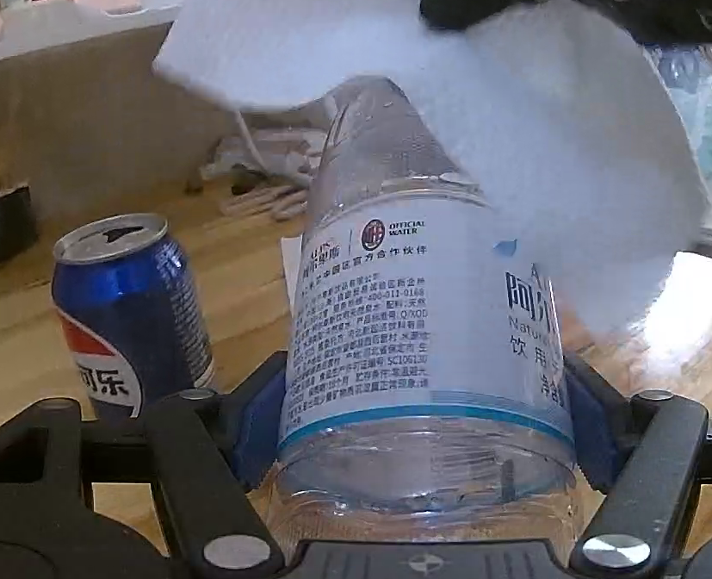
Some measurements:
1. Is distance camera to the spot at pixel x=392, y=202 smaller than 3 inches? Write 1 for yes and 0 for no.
0
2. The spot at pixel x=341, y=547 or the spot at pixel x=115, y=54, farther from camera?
The spot at pixel x=115, y=54 is farther.
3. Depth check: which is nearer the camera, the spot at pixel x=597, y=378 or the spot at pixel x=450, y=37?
That would be the spot at pixel x=597, y=378.
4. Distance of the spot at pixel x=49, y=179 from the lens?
I'd estimate 26.2 inches.
